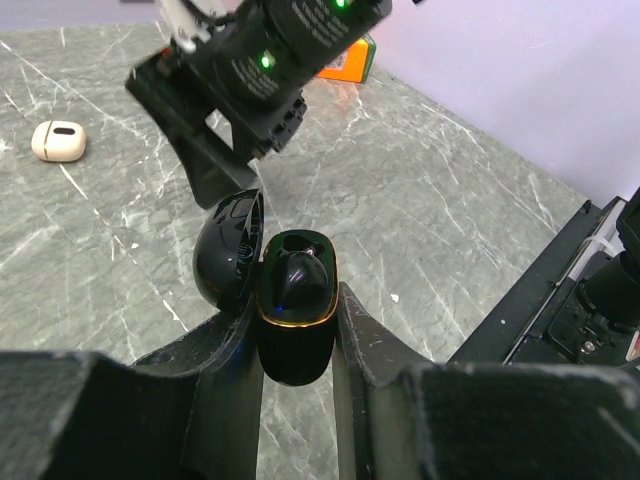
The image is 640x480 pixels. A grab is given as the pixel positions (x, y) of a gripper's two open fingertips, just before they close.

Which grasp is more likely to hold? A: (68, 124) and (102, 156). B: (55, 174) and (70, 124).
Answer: B

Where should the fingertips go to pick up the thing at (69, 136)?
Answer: [[27, 144], [97, 150]]

